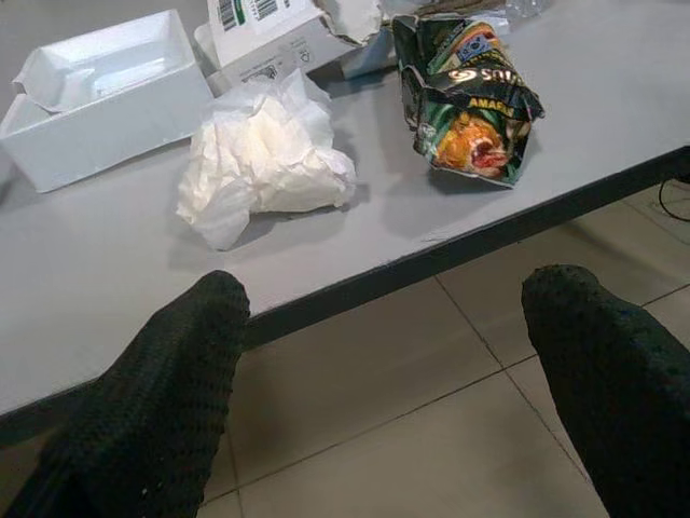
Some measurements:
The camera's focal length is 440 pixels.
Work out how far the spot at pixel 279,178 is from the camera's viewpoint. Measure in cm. 17 cm
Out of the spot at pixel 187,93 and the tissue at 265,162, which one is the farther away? the spot at pixel 187,93
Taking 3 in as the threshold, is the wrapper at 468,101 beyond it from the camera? yes
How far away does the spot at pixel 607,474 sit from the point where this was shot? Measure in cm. 7 cm
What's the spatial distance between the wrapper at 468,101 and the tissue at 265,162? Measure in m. 0.08 m
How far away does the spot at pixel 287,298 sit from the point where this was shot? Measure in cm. 16 cm
